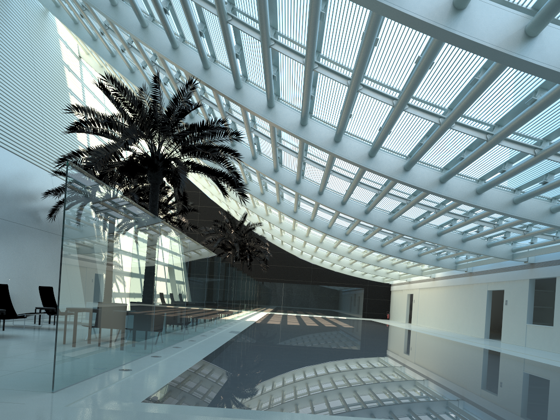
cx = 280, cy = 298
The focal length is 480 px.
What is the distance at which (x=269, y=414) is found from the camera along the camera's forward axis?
5.19m

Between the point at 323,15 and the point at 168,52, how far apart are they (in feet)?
19.8

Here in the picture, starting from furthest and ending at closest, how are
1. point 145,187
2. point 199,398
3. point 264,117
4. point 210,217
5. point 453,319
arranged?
point 210,217, point 453,319, point 145,187, point 264,117, point 199,398

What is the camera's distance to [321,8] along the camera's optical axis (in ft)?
24.8

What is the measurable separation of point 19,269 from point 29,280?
1.99 ft

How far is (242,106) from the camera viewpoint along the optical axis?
1222 centimetres

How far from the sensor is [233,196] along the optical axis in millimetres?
30436

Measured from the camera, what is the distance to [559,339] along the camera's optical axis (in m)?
16.1

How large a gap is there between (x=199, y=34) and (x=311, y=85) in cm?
296

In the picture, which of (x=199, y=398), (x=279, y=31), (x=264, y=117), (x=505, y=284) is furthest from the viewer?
(x=505, y=284)

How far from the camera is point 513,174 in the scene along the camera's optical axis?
1019 cm

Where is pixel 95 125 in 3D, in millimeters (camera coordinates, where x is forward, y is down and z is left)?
(11323, -4114, 4383)

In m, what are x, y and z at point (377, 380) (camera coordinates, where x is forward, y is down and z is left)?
(8.06, 1.39, -1.65)

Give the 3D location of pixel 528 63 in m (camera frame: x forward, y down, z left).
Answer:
(5.98, -2.95, -3.11)

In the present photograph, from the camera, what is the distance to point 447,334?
76.9 feet

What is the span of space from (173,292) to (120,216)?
3771 millimetres

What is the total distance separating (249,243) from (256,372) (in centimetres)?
2414

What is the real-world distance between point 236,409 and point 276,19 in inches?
289

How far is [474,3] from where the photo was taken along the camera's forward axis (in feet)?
19.5

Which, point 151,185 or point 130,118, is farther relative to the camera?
point 151,185

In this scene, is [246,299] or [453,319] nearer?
[453,319]

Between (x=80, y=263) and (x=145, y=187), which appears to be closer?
(x=80, y=263)

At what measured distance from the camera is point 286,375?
8.01 meters
